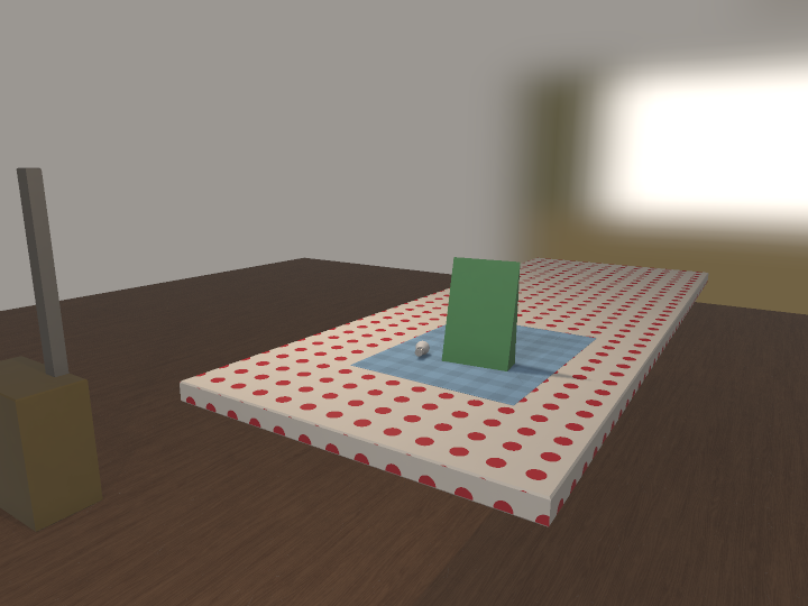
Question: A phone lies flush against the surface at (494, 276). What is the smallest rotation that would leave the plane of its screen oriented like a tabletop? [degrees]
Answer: 76 deg.

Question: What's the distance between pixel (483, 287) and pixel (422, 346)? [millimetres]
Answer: 127 millimeters.

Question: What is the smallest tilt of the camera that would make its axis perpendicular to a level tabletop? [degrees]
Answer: 77 deg.

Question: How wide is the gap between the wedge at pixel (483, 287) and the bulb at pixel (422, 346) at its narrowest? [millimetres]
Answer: 27 millimeters.

